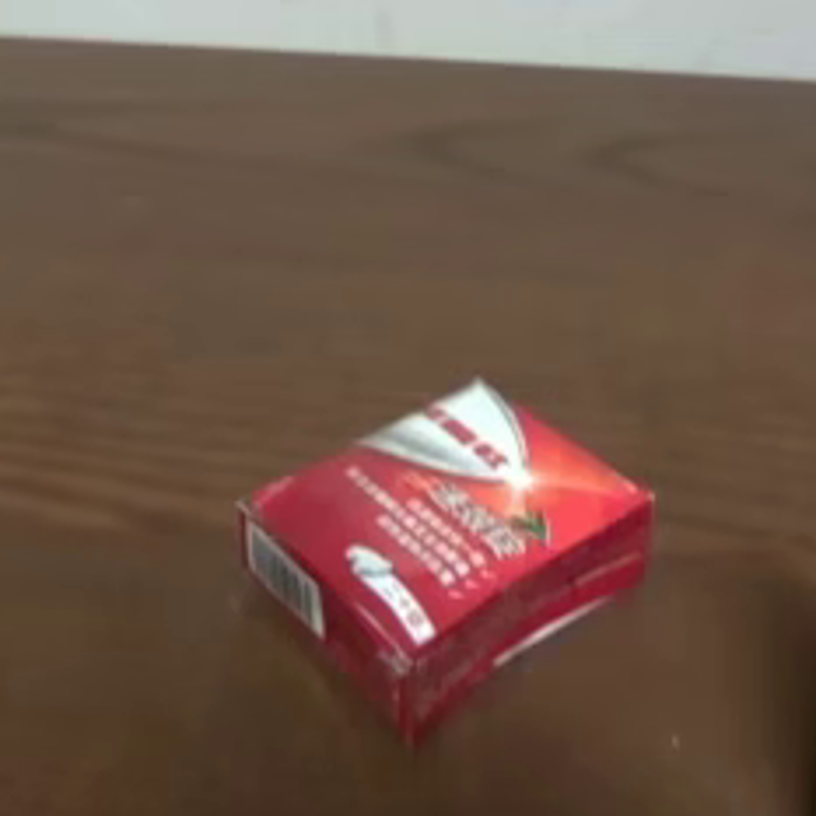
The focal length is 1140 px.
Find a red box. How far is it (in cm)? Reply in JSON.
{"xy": [443, 544], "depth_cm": 27.9}
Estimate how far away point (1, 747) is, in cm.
27.1
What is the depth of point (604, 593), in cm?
30.5
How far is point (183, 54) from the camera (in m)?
0.634
